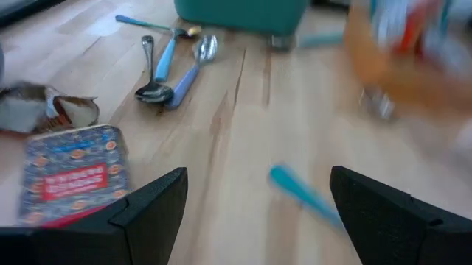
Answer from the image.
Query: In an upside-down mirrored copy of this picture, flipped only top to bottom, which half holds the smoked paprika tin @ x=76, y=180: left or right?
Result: Left
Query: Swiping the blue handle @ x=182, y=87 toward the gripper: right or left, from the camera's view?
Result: Right
